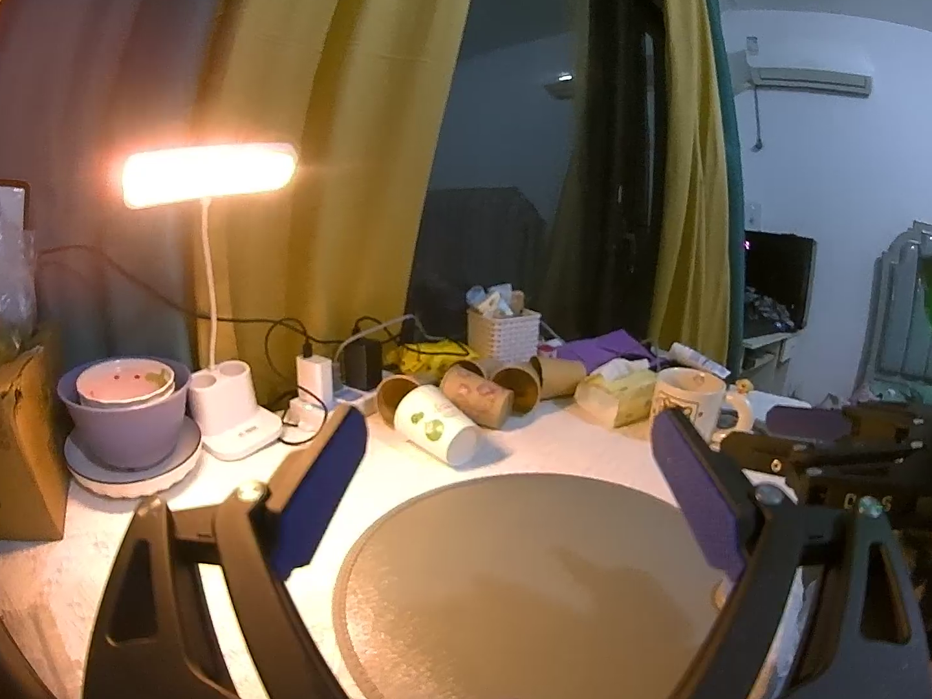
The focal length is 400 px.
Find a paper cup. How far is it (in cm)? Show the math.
Location: (423, 417)
Opposite edges: (404, 396), (469, 459)
Size in the image = sqrt((469 - 404)^2 + (459 - 396)^2) = 91 px
True size: about 10.1 cm
Depth = focal length * true size / size in the image = 400 * 10.1 / 91 = 44.4 cm
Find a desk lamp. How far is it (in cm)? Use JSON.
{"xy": [229, 417], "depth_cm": 36.2}
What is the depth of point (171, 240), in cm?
30.8
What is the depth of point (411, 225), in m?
0.555
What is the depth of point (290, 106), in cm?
40.8
